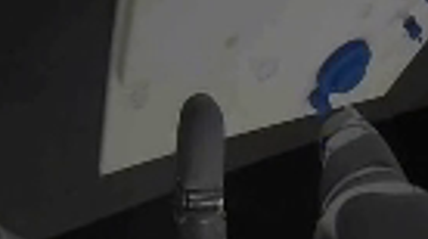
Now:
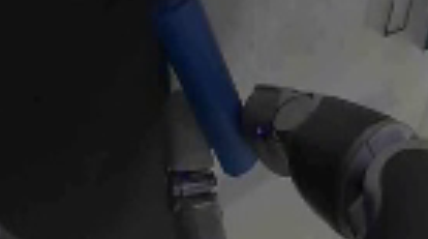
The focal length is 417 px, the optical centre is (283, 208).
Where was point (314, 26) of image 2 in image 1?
out of view
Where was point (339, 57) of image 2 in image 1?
out of view
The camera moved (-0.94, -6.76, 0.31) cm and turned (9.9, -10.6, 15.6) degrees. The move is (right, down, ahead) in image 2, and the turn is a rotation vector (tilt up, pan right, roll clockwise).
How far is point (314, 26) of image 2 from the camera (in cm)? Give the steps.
Match in image 1: out of view, so can't triangulate
Depth ~ 17.4 cm
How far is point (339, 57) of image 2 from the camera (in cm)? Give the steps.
Match in image 1: out of view, so can't triangulate
Depth ~ 19.7 cm
